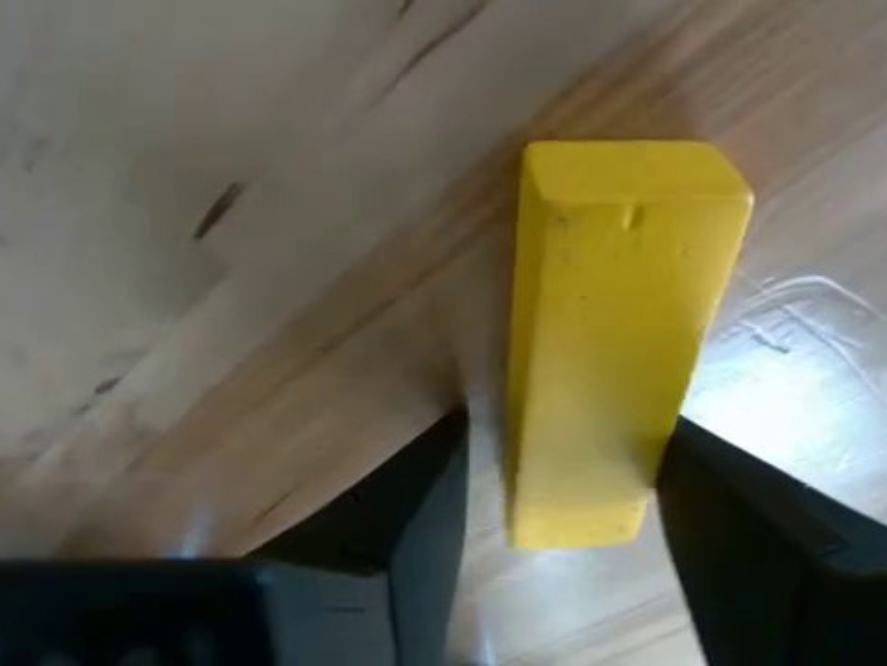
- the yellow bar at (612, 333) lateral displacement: 0.3 centimetres to the right
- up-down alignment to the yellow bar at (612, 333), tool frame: 2.8 centimetres up
